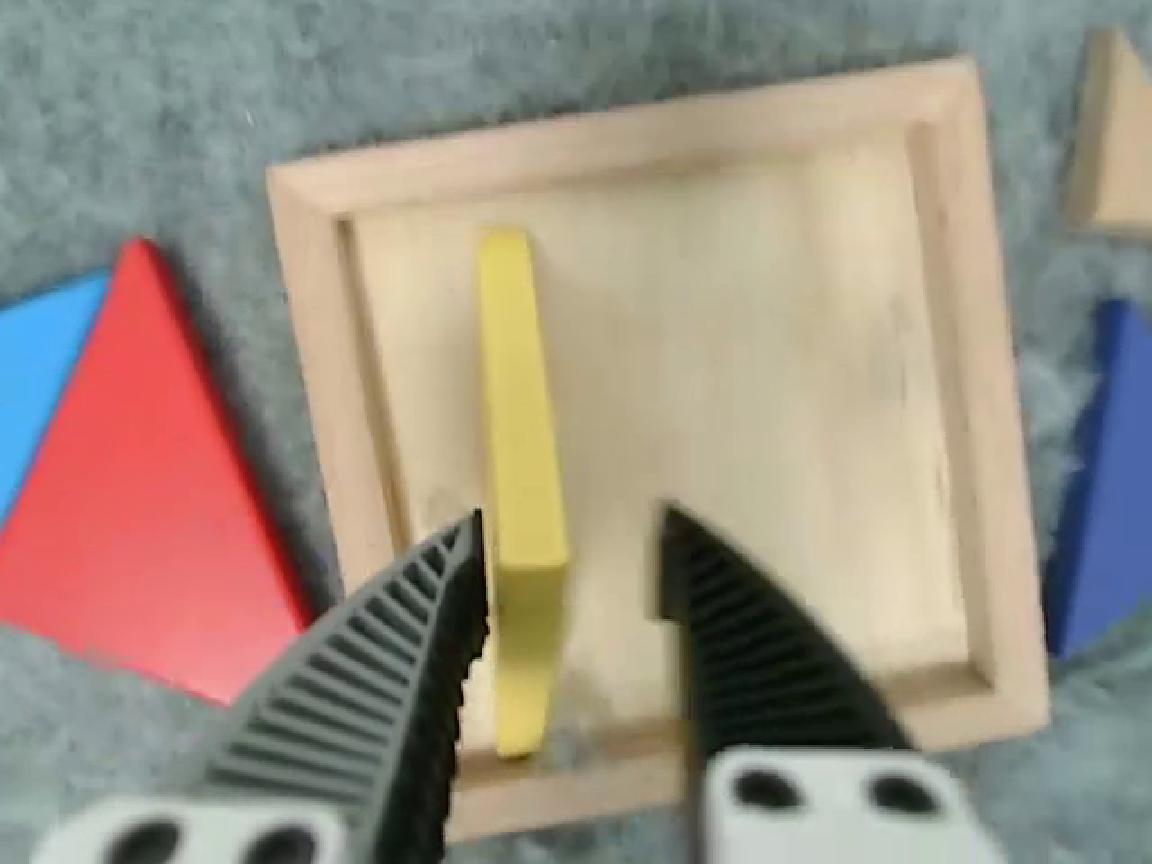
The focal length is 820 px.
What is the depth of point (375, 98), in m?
0.118
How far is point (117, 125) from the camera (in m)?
0.121
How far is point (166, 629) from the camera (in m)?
0.129
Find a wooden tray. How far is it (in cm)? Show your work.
Pixel: (632, 137)
Edges: (330, 507), (1018, 399)
Size in the image = √((1018 - 330)² + (507 - 399)²) = 696 px
True size ≈ 10.4 cm
Distance from the camera = focal length × true size / size in the image = 820 × 10.4 / 696 = 12.3 cm
